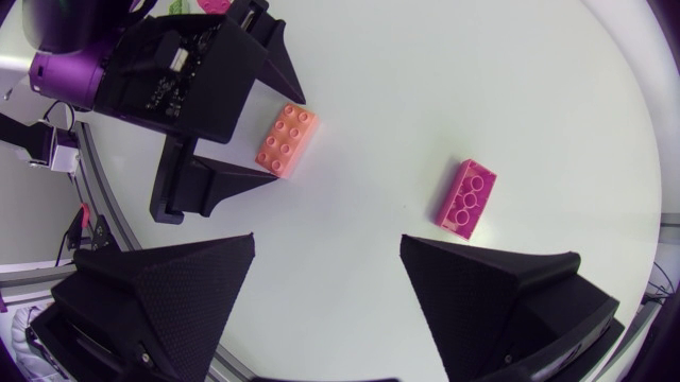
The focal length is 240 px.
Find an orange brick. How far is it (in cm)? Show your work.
Position in the image: (293, 127)
Edge pixels: (270, 131), (303, 149)
Span in the image = sqrt((303 - 270)^2 + (149 - 131)^2) = 38 px
Real span ≈ 3.4 cm
Depth = focal length * real span / span in the image = 240 * 3.4 / 38 = 21.5 cm
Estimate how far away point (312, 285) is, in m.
0.215
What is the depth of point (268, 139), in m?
0.206
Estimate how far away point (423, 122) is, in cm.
20.9
